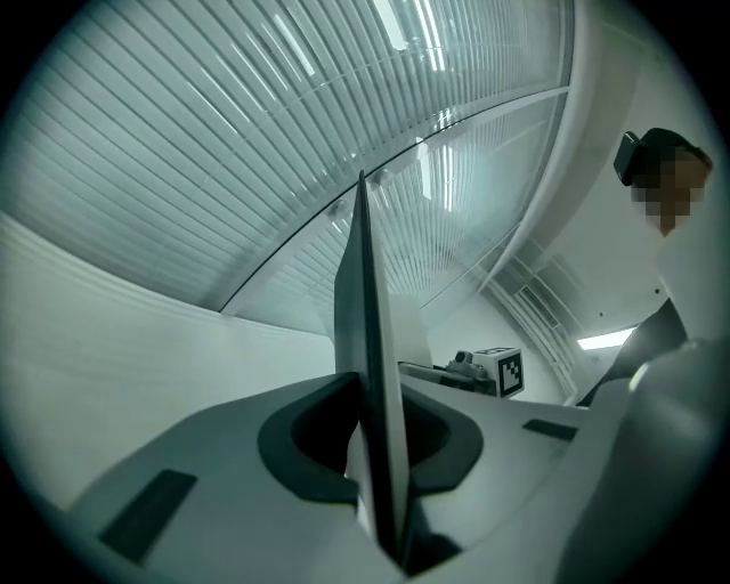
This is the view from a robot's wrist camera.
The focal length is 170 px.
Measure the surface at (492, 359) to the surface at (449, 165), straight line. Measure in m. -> 0.489 meters.
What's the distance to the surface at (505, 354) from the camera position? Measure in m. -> 0.187 meters.
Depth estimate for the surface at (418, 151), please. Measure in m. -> 0.278 meters.
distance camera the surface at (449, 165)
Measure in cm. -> 38.8 centimeters.
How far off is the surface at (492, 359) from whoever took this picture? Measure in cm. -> 18.8 centimeters.
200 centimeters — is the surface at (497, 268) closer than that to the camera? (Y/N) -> N.
